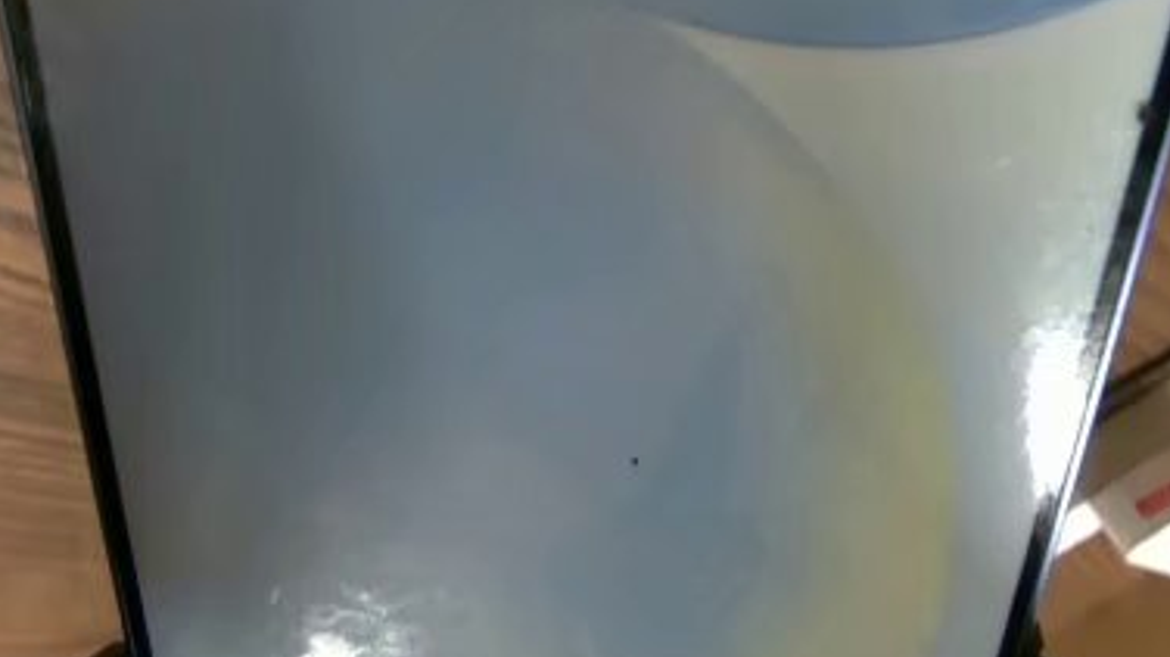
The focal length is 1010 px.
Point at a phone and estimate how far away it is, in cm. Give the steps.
Pixel: (599, 107)
Edge pixels: (66, 342), (1109, 342)
Span in the image = 1109 - 66 = 1043 px
Actual span ≈ 7.5 cm
Depth = focal length * actual span / span in the image = 1010 * 7.5 / 1043 = 7.3 cm
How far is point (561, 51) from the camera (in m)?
0.065
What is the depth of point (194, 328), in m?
0.072
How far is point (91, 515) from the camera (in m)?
0.212
